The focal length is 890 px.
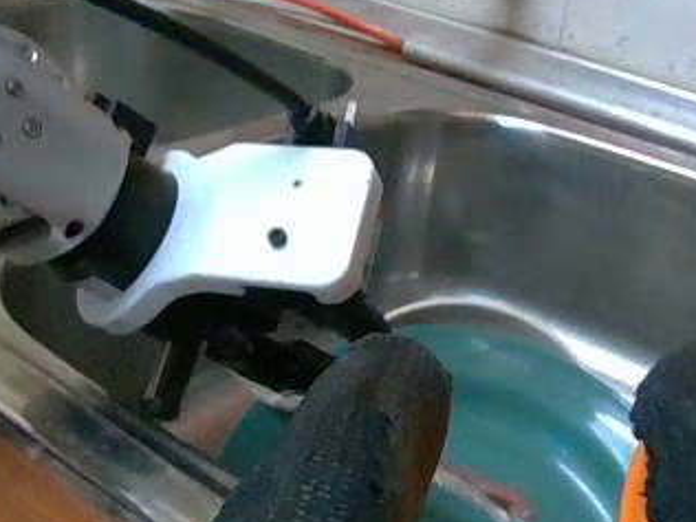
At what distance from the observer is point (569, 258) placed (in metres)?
0.575

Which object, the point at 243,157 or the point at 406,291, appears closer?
the point at 243,157

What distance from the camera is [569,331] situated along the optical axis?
1.878 ft

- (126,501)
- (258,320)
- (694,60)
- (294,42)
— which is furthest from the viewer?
(294,42)

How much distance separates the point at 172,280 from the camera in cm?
28.8

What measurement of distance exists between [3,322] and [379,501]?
0.290 meters

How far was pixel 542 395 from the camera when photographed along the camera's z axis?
1.494 ft

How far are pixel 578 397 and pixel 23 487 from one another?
0.934ft

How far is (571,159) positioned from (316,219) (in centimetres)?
33.5

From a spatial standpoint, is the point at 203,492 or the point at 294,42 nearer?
the point at 203,492

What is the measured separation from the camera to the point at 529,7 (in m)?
0.663

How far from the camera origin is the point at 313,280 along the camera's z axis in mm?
265

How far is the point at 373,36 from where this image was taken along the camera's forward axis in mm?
723

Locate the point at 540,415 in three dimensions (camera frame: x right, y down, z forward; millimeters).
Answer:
(100, 81, 453)

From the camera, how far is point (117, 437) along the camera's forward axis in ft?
0.922

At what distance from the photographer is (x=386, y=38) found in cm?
71.3

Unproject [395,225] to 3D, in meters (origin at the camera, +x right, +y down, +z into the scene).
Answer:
(0.033, -0.024, 0.605)

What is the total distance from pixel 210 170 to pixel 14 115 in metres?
0.059

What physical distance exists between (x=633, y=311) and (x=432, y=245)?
14.5cm

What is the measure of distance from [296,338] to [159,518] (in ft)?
0.288

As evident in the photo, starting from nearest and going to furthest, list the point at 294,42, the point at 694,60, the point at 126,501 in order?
the point at 126,501 → the point at 694,60 → the point at 294,42

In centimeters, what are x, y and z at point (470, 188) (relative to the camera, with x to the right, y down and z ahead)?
(8.3, -4.9, 59.8)

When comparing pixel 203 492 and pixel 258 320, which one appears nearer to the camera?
pixel 203 492
